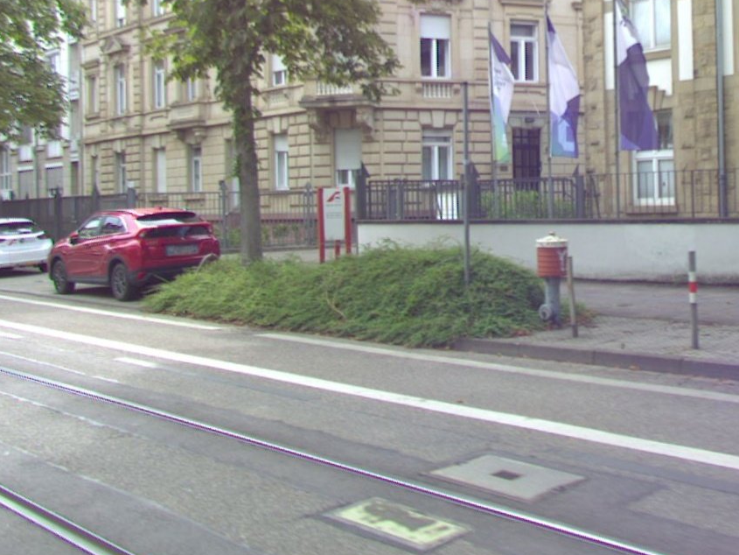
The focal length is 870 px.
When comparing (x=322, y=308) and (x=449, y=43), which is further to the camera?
(x=449, y=43)

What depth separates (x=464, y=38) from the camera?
30040 mm

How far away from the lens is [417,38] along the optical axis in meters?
29.7

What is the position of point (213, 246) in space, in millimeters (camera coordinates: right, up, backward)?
(-2876, 608, -17533)

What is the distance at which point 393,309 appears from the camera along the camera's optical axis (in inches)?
446

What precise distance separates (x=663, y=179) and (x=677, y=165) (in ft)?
2.35

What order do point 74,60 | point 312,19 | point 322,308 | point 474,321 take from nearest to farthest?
point 474,321
point 322,308
point 312,19
point 74,60

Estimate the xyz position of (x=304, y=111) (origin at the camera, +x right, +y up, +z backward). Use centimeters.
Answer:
(-207, 533, -2926)

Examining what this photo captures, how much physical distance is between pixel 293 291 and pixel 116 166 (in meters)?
31.5

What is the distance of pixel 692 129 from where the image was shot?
19177mm

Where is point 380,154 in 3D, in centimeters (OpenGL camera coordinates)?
(42, 403, -2967)

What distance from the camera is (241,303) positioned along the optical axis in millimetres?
13818

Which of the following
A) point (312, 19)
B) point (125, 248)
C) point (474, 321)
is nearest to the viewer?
point (474, 321)

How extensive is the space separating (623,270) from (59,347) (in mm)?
8214

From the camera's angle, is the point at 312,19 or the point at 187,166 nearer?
the point at 312,19

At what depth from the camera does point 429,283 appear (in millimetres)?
10824

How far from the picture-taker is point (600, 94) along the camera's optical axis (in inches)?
827

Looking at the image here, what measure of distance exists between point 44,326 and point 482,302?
734cm

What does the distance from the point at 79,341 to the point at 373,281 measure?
12.4 ft

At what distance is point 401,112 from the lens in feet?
97.3

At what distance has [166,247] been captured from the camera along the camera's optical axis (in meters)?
16.9

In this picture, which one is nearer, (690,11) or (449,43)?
(690,11)

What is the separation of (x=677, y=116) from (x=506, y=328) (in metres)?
11.7
